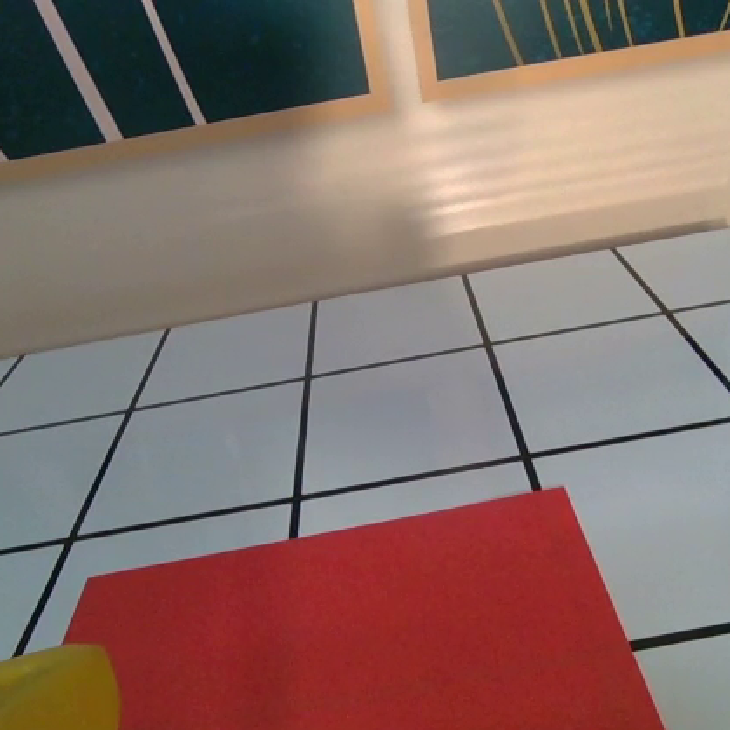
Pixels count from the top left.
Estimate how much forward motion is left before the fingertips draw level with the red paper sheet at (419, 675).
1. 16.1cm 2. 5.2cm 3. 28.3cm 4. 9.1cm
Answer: 4
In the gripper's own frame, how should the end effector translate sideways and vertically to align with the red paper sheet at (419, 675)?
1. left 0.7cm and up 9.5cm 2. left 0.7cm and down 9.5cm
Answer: 2
